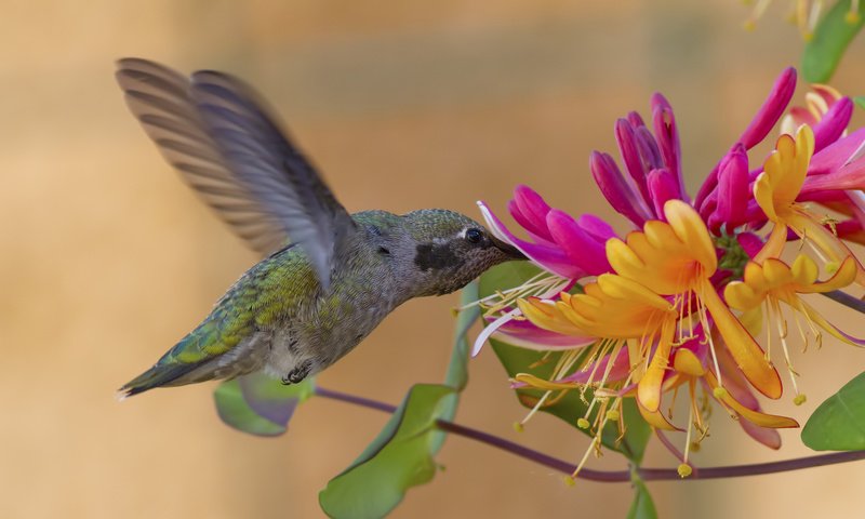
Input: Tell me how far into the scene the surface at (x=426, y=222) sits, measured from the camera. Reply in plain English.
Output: Maybe 42.8 cm.
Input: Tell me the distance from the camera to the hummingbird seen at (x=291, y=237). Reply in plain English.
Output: Its depth is about 39.6 cm.
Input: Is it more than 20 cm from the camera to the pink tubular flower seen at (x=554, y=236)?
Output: yes
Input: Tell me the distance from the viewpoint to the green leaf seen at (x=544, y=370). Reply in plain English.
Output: 40.5 cm, roughly.
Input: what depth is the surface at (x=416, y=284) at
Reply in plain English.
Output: Maybe 42.5 cm.
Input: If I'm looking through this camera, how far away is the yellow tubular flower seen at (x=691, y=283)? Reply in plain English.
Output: Approximately 35.2 cm.
